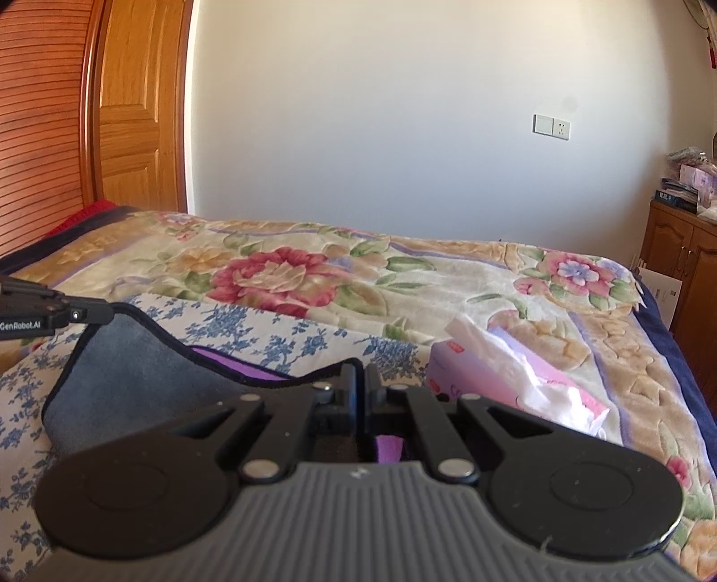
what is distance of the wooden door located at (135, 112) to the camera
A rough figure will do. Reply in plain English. The camera sees the wooden door located at (135, 112) at a depth of 119 centimetres.
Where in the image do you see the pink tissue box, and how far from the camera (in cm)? (507, 381), 21 centimetres
